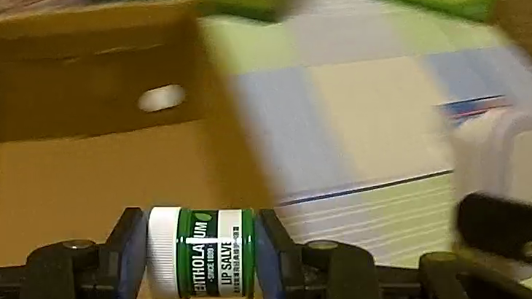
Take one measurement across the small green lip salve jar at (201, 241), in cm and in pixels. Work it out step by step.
Physical span ≈ 2.2 cm
Opposite edges: (201, 210), (201, 296)
Span in pixels = 296 - 210 = 86 px
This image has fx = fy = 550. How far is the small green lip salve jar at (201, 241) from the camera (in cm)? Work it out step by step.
Depth = focal length · physical span / span in pixels = 550 · 2.2 / 86 = 14.1 cm
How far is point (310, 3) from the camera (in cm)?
68.9
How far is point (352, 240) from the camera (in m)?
0.40
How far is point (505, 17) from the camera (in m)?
0.87
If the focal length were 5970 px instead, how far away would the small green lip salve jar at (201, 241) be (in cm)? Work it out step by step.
Depth = focal length · physical span / span in pixels = 5970 · 2.2 / 86 = 152.7 cm
